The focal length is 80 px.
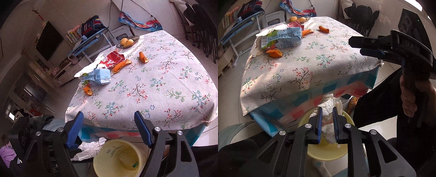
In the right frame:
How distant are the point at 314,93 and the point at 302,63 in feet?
0.40

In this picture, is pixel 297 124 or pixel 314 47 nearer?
pixel 314 47

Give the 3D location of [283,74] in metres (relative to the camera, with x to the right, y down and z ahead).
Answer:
(-0.089, -0.028, 0.156)

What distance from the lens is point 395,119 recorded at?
593mm

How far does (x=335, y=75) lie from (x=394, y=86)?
20.1 centimetres

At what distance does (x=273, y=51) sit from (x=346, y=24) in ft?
4.63

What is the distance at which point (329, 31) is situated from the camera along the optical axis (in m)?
0.27

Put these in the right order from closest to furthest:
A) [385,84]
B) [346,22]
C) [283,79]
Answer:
[283,79], [385,84], [346,22]

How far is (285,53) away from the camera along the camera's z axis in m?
0.20

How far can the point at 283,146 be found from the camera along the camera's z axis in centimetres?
4.7

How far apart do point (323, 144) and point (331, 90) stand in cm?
29.6

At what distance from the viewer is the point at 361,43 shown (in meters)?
0.10

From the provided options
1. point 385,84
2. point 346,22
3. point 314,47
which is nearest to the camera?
point 314,47

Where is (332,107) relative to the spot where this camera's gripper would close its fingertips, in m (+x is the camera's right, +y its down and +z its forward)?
(0.010, -0.004, 0.003)

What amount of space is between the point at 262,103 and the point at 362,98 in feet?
1.34

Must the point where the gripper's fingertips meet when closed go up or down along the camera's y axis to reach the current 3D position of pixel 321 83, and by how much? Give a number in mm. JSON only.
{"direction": "up", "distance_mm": 47}

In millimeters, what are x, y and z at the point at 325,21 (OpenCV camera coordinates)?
(-6, -385, 374)

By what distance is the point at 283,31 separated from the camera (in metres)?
0.17

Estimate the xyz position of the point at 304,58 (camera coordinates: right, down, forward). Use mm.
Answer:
(-53, -72, 187)

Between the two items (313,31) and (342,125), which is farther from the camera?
(313,31)

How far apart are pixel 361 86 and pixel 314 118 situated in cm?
35.0

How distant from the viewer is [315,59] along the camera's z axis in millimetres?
188

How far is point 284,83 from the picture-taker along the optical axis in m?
0.16

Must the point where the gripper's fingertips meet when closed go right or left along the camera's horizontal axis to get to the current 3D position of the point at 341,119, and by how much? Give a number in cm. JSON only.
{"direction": "right", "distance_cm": 1.8}

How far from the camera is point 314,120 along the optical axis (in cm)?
8.8

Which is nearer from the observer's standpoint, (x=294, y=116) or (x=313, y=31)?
(x=313, y=31)

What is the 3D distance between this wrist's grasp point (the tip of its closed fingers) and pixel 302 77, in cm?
8.6
